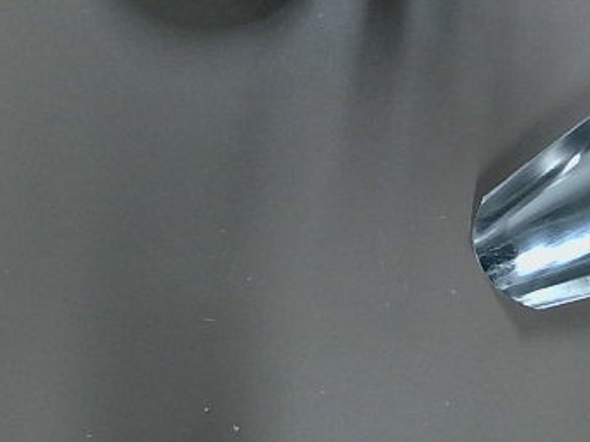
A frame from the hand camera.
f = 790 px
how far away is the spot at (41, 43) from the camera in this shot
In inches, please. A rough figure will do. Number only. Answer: 18
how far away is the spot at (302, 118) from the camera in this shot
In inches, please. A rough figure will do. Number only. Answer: 18
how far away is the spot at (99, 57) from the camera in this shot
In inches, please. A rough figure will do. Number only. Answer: 18
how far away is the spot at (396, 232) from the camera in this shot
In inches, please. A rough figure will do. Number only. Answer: 18
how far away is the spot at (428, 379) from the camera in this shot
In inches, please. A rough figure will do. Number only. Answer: 17
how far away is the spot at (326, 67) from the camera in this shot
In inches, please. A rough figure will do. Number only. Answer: 18
